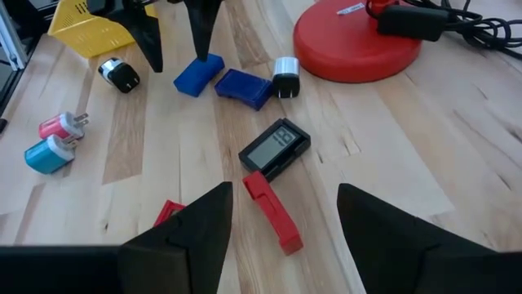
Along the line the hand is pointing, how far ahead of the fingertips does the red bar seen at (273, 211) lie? 2.7 in
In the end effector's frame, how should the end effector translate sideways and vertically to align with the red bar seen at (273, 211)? left 0.1 in / down 2.1 in
